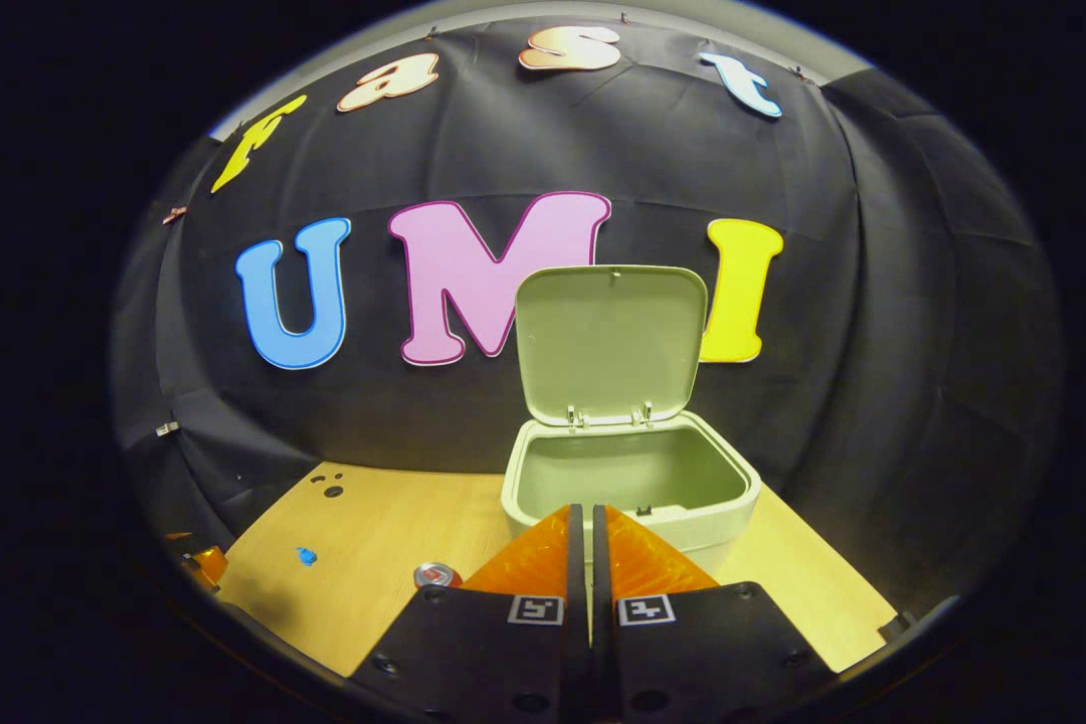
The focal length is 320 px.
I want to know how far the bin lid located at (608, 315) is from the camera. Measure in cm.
32.6 cm
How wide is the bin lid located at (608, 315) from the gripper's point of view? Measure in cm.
19.9 cm
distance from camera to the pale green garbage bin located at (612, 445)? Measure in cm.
35.2 cm
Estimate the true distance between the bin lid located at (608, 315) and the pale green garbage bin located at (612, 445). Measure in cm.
16.2 cm
